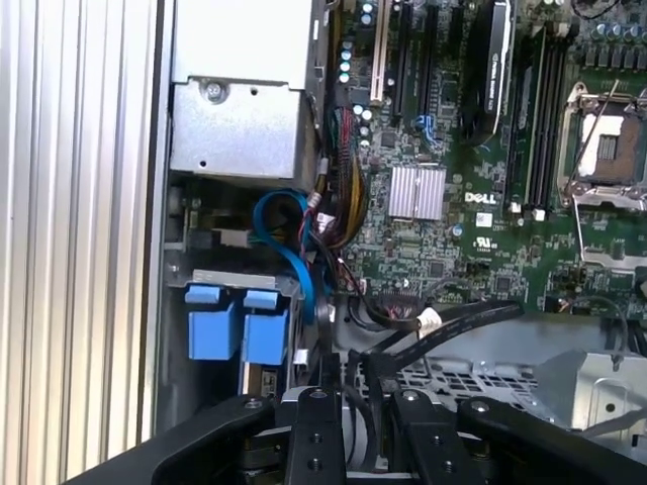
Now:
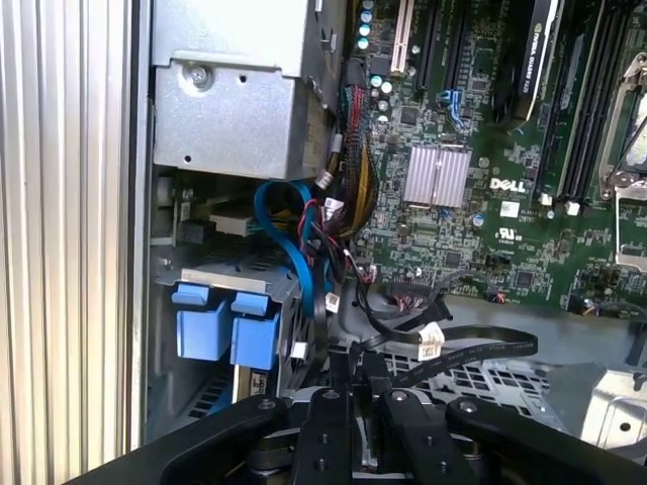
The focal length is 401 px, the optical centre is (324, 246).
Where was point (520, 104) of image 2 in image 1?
[486, 119]
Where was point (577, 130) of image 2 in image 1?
[535, 147]
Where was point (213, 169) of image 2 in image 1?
[227, 172]
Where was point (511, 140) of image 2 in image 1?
[479, 158]
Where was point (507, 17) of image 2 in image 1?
[466, 56]
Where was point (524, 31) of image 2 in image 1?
[483, 62]
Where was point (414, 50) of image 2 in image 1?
[390, 82]
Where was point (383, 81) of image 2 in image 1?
[363, 109]
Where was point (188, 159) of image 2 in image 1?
[203, 163]
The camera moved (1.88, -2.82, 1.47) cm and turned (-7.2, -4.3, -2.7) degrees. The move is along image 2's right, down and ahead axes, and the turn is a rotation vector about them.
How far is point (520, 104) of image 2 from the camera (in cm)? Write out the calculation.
In image 1: (486, 119)
Lens distortion: small
With the camera's turn undone = (486, 119) rotated by (7.2, 4.3, 2.7) degrees = (539, 65)
Disparity in y = 65 - 104 = -39 px
Pixels from centre = 65 - 246 = -181 px
Depth = (focal length * move down - pixels from centre * move ahead) / disparity = (401 * (-2.82) - (-181) * 1.47) / (-39) = (-1130.82 - (-266.07)) / (-39) = -864.75 / (-39) = 22.2 cm
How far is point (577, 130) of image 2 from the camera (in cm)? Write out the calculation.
In image 1: (535, 147)
Lens distortion: small
With the camera's turn undone = (535, 147) rotated by (7.2, 4.3, 2.7) degrees = (591, 97)
Disparity in y = 97 - 130 = -33 px
Pixels from centre = 97 - 246 = -149 px
Depth = (focal length * move down - pixels from centre * move ahead) / disparity = (401 * (-2.82) - (-149) * 1.47) / (-33) = (-1130.82 - (-219.03)) / (-33) = -911.79 / (-33) = 27.6 cm
